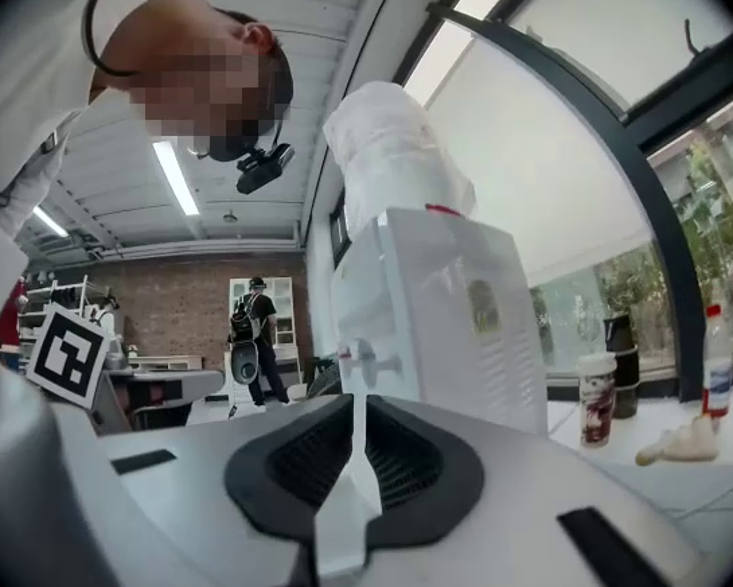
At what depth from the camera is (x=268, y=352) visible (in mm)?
1994

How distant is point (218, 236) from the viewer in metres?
3.02

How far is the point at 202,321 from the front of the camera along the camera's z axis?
2623 mm

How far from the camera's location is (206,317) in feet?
8.72

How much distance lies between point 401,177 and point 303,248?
133.50 inches

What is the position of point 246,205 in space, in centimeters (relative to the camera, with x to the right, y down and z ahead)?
(-170.6, -127.4, 252.7)

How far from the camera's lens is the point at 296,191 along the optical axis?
2516 mm

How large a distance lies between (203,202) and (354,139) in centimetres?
298.3

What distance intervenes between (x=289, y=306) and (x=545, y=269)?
10.056 feet

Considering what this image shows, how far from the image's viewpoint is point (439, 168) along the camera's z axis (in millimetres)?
351

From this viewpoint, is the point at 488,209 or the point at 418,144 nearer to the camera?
the point at 418,144

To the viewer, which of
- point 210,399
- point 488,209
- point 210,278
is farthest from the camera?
point 210,278

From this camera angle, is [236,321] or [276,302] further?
[276,302]

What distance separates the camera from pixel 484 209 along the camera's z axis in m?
0.76

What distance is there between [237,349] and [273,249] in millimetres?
1948

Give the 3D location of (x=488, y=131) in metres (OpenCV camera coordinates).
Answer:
(0.522, -0.695, 0.658)

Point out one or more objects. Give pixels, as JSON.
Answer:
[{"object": "dispenser", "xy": [437, 325]}, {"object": "taps", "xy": [371, 357]}]

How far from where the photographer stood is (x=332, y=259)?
2593 mm
